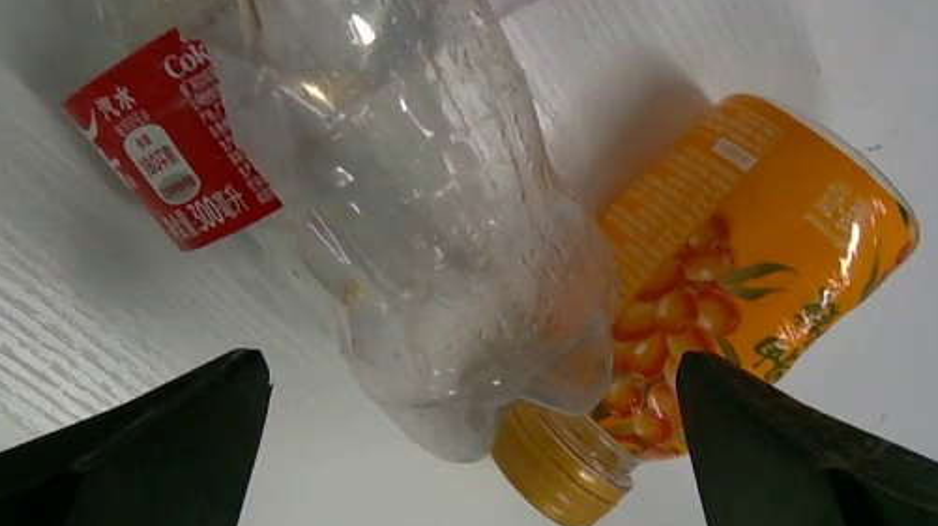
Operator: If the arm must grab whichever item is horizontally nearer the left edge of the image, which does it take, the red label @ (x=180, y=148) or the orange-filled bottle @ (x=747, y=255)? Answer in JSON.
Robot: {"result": "the red label"}
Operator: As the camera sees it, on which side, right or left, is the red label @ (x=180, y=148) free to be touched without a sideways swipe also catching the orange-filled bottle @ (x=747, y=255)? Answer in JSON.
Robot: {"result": "left"}
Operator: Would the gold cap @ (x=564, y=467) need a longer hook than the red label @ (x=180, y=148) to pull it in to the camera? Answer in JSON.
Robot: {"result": "yes"}
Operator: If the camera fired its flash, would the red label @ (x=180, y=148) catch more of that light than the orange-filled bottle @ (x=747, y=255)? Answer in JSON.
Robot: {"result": "yes"}
